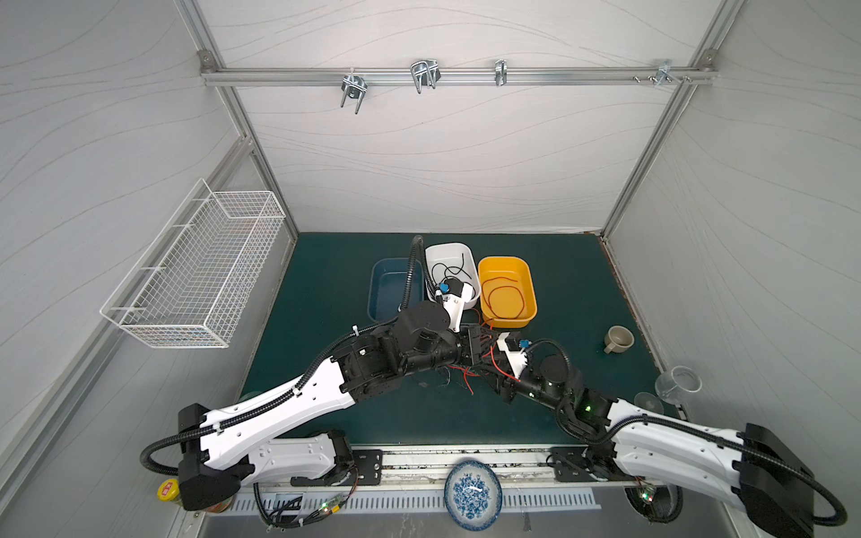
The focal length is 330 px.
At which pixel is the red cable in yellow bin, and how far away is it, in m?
(488, 298), 1.050 m
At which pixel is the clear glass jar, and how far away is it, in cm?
(668, 388), 72.2 cm
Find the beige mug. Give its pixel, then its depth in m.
(618, 339), 0.955 m
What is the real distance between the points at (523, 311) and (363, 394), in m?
0.69
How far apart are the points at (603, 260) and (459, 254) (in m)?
0.52
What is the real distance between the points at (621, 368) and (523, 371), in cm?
40.2
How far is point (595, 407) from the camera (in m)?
0.61
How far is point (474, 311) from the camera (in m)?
1.02
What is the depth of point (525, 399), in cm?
69.2
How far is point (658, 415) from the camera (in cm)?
54.9
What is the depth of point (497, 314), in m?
1.01
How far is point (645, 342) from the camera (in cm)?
96.8
